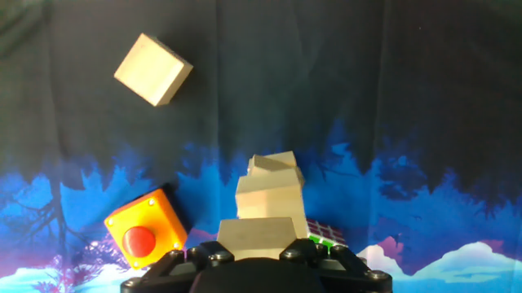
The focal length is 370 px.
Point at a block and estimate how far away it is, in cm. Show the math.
Pixel: (152, 72)
Edge pixels: (137, 93), (168, 49)
Size in the image = √((168 − 137)² + (93 − 49)²) = 54 px
Actual size ≈ 6.4 cm
Depth = focal length × actual size / size in the image = 370 × 6.4 / 54 = 43.9 cm
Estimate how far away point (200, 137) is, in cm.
50.7
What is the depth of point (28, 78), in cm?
49.2
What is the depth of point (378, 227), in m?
0.53
